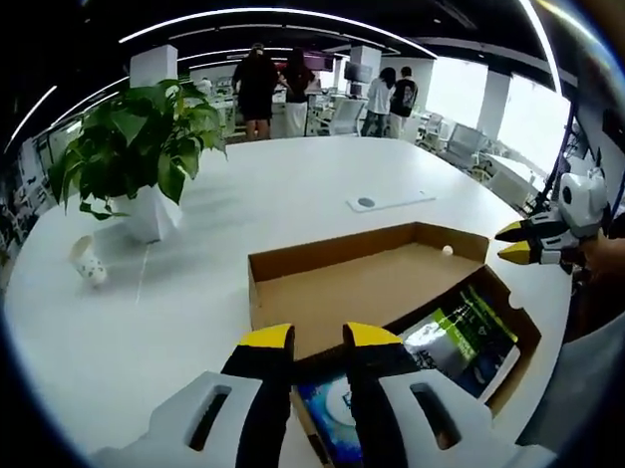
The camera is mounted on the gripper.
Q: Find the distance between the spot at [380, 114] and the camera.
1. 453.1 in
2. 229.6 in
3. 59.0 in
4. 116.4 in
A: 4
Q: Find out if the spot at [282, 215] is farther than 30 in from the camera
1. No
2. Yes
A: 1
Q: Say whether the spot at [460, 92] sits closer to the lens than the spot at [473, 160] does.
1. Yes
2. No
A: 2
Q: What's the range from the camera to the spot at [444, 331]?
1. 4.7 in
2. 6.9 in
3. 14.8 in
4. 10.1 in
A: 2
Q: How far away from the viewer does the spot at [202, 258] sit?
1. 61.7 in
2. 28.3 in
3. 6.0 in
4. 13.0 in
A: 4
